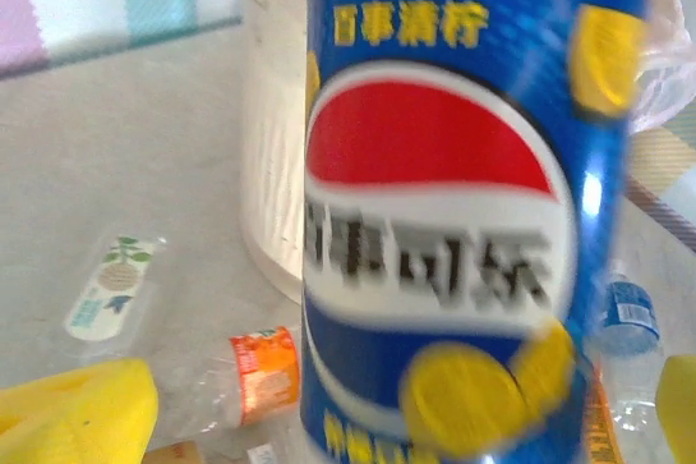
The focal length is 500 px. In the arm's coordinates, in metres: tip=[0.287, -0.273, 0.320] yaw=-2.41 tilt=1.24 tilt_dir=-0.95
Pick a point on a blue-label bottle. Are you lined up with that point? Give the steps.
Blue-label bottle: at (447, 233)
Spot straight below the gripper: (405, 384)
Offset right in the picture ≈ -0.007 m, ignoring height (the point only appears right of the landing spot because of the viewpoint)
Offset up in the picture ≈ 0.003 m
Picture right, in the arm's axes = (cos(yaw), sin(yaw)) = (cos(-2.41), sin(-2.41)) = (-0.744, -0.668)
Picture up, in the arm's axes = (-sin(yaw), cos(yaw)) = (0.668, -0.744)
Move = offset right * picture right + offset up * picture up = -0.007 * (-0.744, -0.668) + 0.003 * (0.668, -0.744) = (0.007, 0.002) m
Target = tip + move = (0.287, -0.273) + (0.007, 0.002) = (0.294, -0.271) m
Length of the move = sqrt(0.007^2 + 0.002^2) = 0.007 m
Lined up (within 0.02 m)? 0.007 < 0.02, so yes
